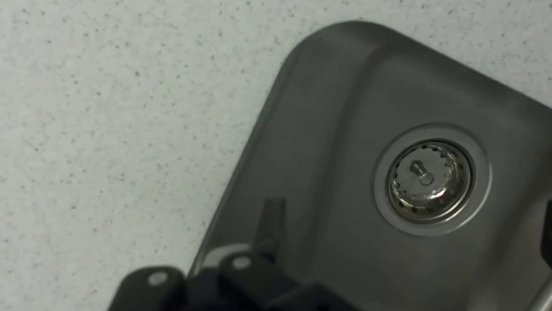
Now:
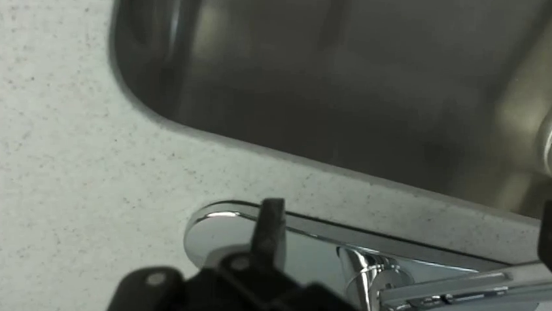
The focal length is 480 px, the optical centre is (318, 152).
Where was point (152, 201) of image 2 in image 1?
out of view
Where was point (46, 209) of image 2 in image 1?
out of view
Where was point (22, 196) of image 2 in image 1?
out of view
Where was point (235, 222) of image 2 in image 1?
out of view
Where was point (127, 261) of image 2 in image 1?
out of view
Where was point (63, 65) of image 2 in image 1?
out of view
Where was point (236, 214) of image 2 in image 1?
out of view
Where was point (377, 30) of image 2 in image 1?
[361, 272]
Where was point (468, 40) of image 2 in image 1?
[435, 282]
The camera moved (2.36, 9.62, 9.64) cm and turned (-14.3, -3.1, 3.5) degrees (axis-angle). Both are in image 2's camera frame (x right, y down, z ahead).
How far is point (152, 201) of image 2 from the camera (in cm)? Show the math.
Match in image 1: out of view, so can't triangulate
Depth ≈ 28.2 cm
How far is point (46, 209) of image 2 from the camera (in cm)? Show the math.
Match in image 1: out of view, so can't triangulate
Depth ≈ 27.9 cm
